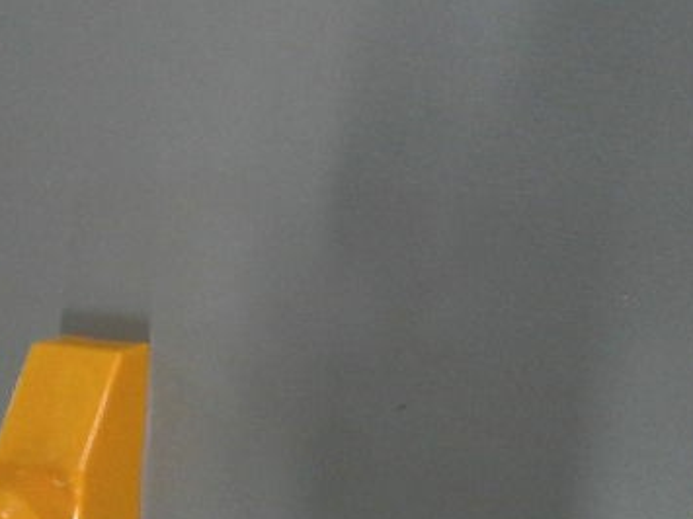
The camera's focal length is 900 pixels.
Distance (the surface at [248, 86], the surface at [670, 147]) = 13.2 cm
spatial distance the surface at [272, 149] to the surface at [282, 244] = 3.1 cm
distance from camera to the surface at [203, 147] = 29.4 cm
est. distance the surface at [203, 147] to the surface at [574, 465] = 15.3 cm
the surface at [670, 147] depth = 25.9 cm
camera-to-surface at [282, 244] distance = 29.0 cm
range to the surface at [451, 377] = 27.9 cm
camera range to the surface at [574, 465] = 27.1 cm
